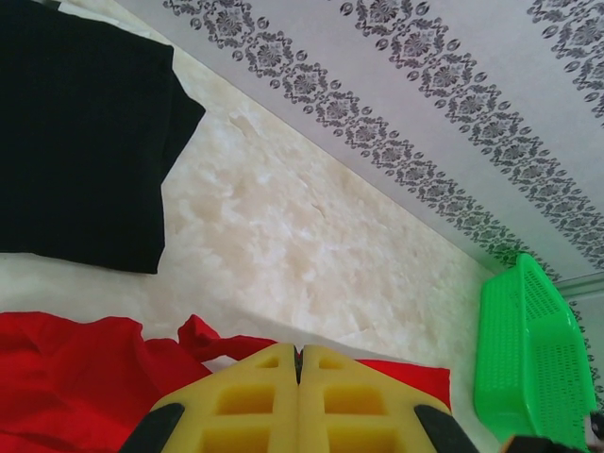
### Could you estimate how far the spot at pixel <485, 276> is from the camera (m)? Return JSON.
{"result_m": 0.805}

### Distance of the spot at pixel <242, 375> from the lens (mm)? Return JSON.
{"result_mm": 75}

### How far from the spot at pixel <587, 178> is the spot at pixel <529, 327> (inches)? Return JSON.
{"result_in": 15.8}

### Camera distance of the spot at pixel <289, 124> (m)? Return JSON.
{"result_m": 0.553}

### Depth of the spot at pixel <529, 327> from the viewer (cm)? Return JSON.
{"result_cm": 83.0}

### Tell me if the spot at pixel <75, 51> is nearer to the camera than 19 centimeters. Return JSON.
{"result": false}

